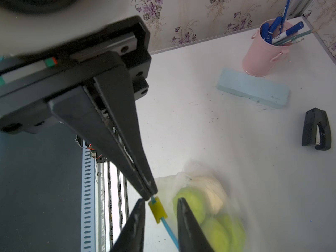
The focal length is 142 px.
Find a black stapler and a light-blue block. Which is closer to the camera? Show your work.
Black stapler: at (315, 129), depth ≈ 37.1 cm
Light-blue block: at (253, 88), depth ≈ 43.7 cm
Compare the depths: 37.1 < 43.7
Closer to the camera: black stapler
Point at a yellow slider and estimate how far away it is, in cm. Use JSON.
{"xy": [158, 211], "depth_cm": 10.5}
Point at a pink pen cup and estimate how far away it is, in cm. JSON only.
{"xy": [263, 54], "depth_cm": 40.1}
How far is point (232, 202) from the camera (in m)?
0.364
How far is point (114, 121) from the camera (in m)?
0.082
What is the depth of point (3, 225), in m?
0.422
